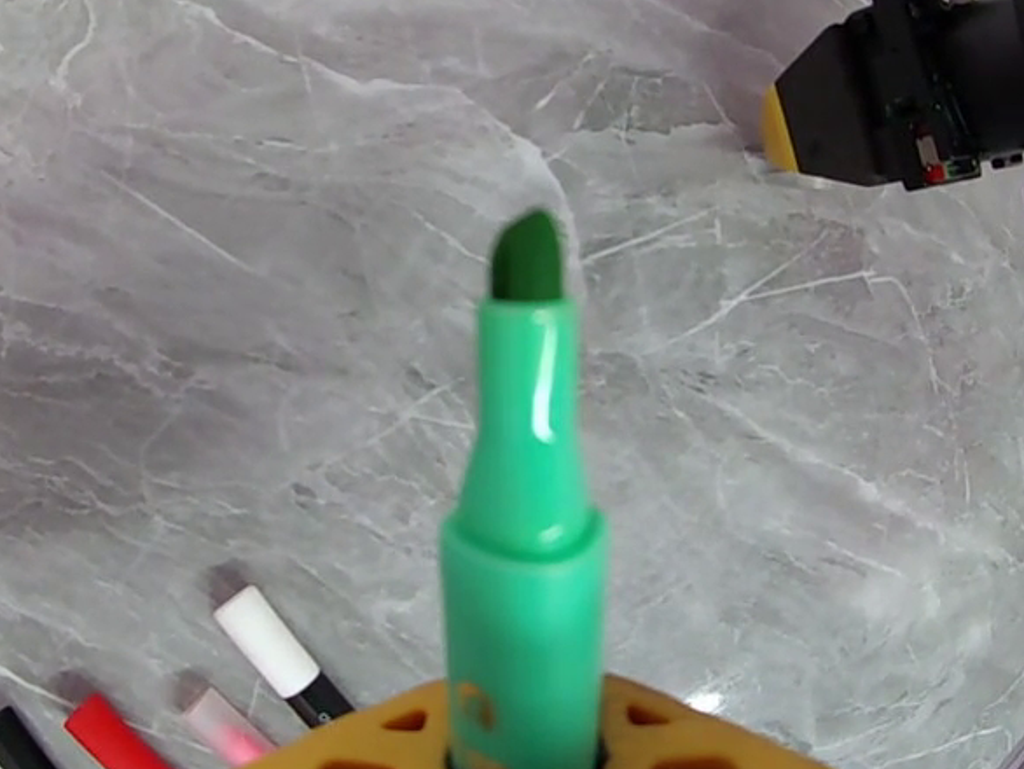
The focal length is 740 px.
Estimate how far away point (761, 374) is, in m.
0.277
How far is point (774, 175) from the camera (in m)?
0.304
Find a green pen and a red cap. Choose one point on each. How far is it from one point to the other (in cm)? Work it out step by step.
Green pen: at (521, 535), depth ≈ 6.0 cm
Red cap: at (95, 722), depth ≈ 15.5 cm
Difference across the image ≈ 15.1 cm
Depth difference = 15.5 − 6.0 = 9.5 cm
Straight-line distance = √(difference across the image² + depth difference²) = √(15.1² + 9.5²) = 17.8 cm
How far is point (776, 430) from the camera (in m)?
0.274
